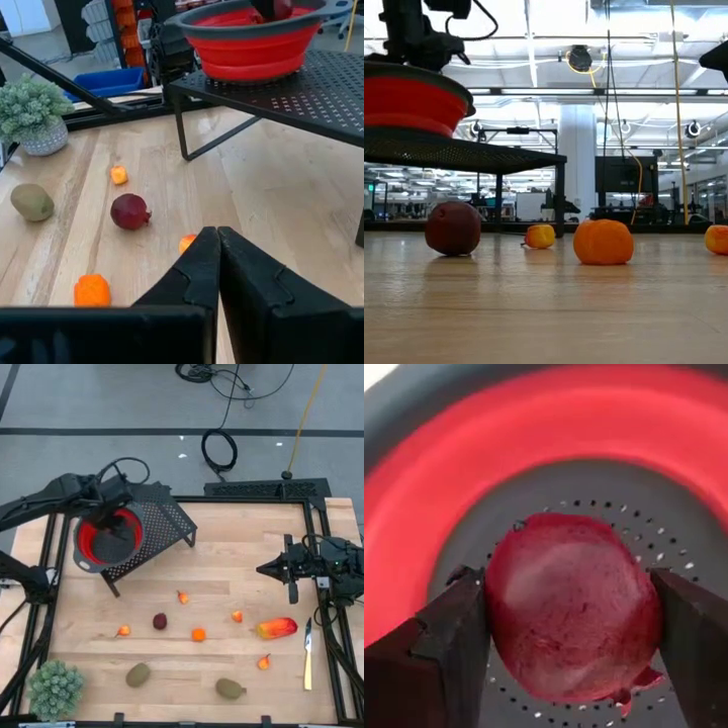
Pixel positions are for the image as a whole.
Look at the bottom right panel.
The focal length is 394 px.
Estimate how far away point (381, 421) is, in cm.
9.4
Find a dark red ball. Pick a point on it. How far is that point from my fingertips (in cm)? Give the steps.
Where the fingertips would meet: at (573, 582), depth ~ 11.0 cm
Dark red ball: at (569, 609), depth ~ 8.2 cm
Forward = object depth - fingertip depth = 8.2 - 11.0 = -2.8 cm
Right of the fingertips ~ -0.3 cm
Down from the fingertips ~ 0.1 cm
Distance = sqrt(forward**2 + right**2 + down**2) = sqrt((-2.8)**2 + (-0.3)**2 + 0.1**2) = 2.8 cm
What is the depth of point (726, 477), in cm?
13.2
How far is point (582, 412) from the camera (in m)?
0.12
